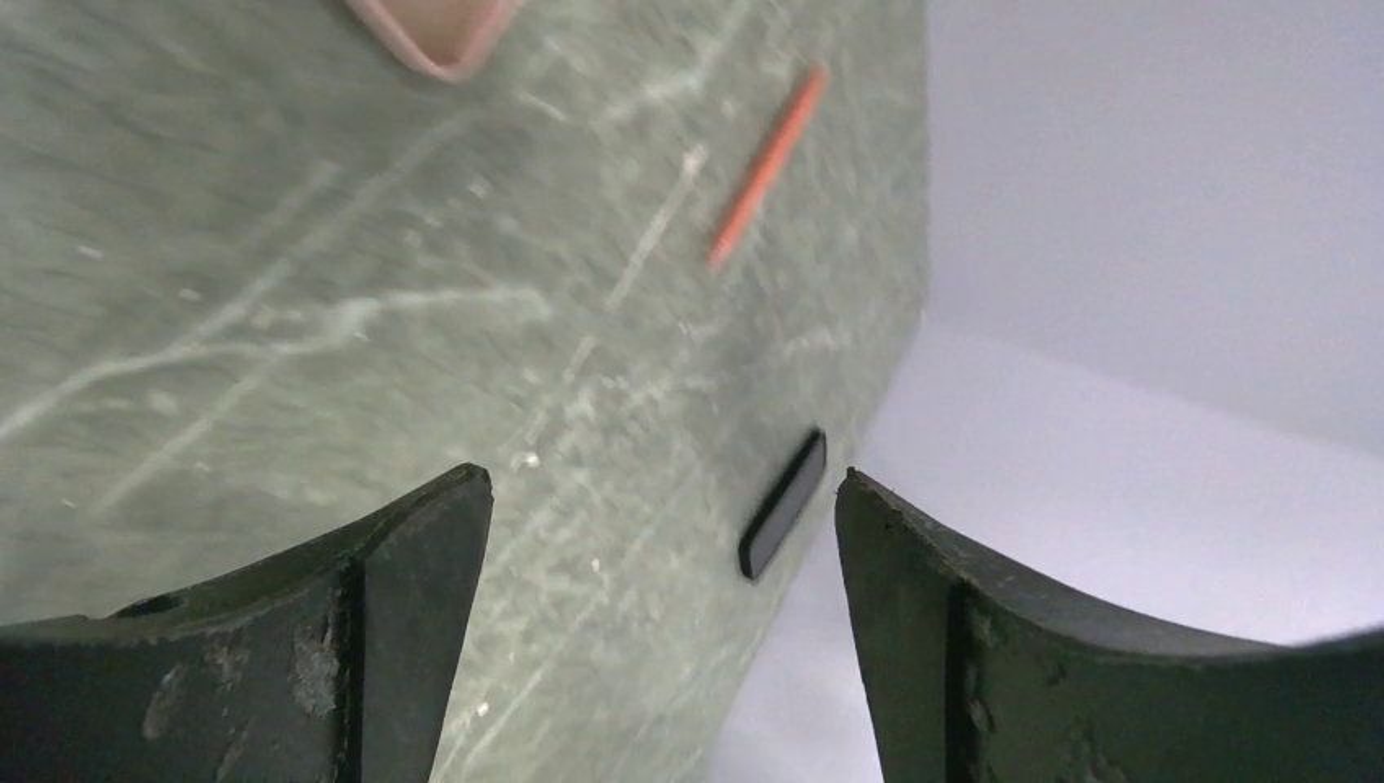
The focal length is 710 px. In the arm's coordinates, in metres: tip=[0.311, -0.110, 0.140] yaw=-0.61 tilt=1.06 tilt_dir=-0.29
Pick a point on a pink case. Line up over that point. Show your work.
Pink case: at (439, 33)
Going straight down, the gripper lands at: (295, 324)
Gap right in the image ≈ 0.065 m
Gap up in the image ≈ 0.069 m
Image right, in the arm's axes = (cos(yaw), sin(yaw)) = (cos(-0.61), sin(-0.61)) = (0.820, -0.573)
Image up, in the arm's axes = (-sin(yaw), cos(yaw)) = (0.573, 0.820)
Move = gap right × image right + gap up × image up = 0.065 × (0.820, -0.573) + 0.069 × (0.573, 0.820) = (0.093, 0.019) m
Goal = tip + move = (0.311, -0.110) + (0.093, 0.019) = (0.404, -0.091) m
Length of the move = √(0.093² + 0.019²) = 0.095 m
Lined up before the move (within 0.02 m)? 0.095 ≥ 0.02, so no
